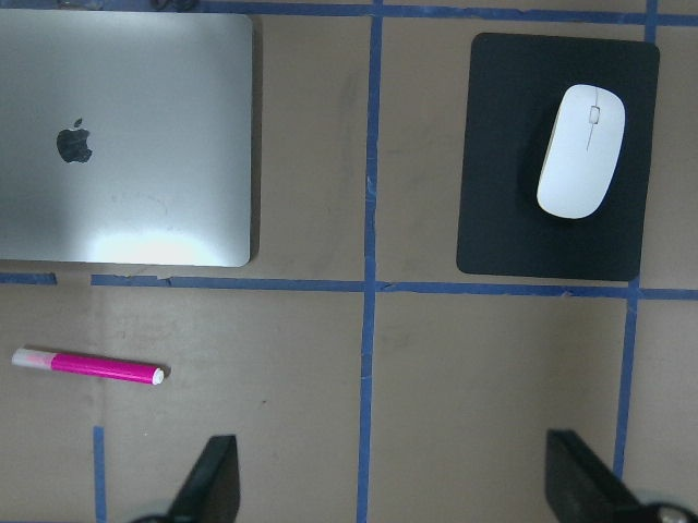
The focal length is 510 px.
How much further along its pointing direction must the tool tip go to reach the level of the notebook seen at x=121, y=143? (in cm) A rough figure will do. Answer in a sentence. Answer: In the gripper's forward direction, the gap from the tips to the notebook seen at x=121, y=143 measures 29 cm.
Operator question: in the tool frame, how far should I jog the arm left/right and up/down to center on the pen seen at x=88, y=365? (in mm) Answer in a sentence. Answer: The in-plane displacement from the gripper axis to the pen seen at x=88, y=365 amounts to 248 mm to the left and 68 mm down.
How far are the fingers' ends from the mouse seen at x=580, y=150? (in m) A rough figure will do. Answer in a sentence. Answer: From the end effector fingertips to the mouse seen at x=580, y=150 it is 0.35 m.
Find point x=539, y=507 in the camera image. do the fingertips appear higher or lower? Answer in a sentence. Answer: In the camera image, the fingertips appear higher than point x=539, y=507.
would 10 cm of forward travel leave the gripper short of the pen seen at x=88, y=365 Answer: Yes
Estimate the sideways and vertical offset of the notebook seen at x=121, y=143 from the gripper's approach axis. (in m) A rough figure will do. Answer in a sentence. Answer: To center the notebook seen at x=121, y=143 on the tool axis, the gripper moves 0.21 m to the left and 0.13 m up.
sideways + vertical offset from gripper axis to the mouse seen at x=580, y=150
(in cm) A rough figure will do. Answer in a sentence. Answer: The sideways and vertical offset from the gripper's axis to the mouse seen at x=580, y=150 is 18 cm to the right and 12 cm up.
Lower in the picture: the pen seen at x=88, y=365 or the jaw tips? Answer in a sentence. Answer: In the picture, the jaw tips appear lower than the pen seen at x=88, y=365.
